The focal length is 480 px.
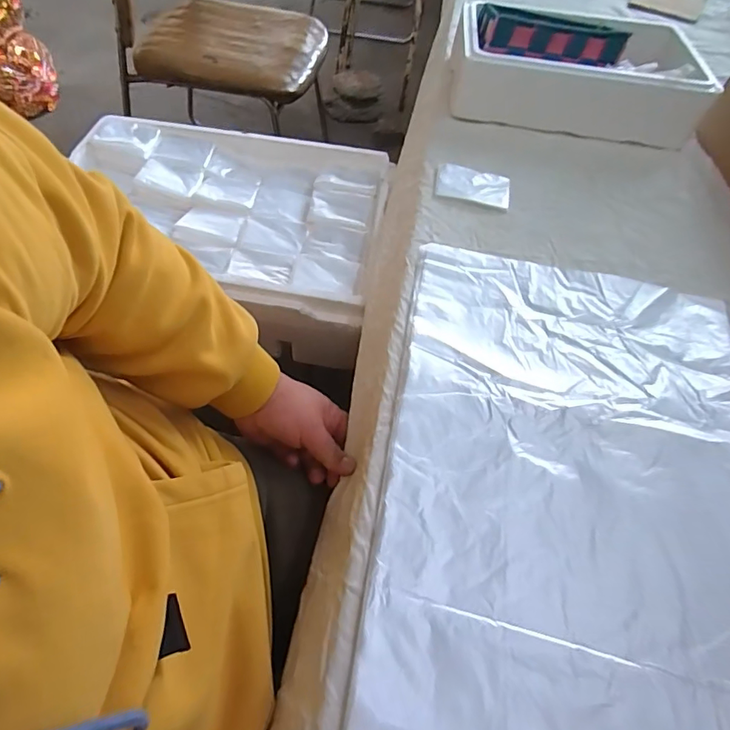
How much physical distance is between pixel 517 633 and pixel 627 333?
0.293 metres

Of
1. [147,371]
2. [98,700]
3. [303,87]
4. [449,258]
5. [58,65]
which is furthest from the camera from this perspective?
[58,65]

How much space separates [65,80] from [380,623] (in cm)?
196.1

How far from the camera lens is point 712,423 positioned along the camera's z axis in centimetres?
44.7

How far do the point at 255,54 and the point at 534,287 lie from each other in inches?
38.80

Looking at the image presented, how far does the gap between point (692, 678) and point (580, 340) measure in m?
0.257

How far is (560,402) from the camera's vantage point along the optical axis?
0.437 meters

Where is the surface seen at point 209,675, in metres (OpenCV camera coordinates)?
(-0.096, 0.186, 0.298)

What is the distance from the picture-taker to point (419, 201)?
566 millimetres

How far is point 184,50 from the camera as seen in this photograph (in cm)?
106.5

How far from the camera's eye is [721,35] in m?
0.928

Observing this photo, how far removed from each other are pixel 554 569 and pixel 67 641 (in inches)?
12.15

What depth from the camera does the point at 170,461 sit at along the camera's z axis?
1.177ft

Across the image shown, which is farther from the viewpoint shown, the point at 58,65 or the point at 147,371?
the point at 58,65

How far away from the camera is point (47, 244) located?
0.203 metres

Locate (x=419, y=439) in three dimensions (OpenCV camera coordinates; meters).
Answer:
(0.040, 0.057, 0.399)

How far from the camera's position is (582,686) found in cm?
33.2

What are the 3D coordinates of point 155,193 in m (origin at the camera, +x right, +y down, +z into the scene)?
(-0.300, -0.245, 0.635)

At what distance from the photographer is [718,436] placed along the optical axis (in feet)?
1.443

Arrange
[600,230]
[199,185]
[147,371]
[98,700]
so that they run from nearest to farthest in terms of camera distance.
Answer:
[98,700] < [147,371] < [600,230] < [199,185]

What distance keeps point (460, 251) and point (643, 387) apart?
0.209m

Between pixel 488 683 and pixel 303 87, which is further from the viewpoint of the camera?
pixel 303 87

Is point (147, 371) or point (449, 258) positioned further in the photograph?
point (449, 258)
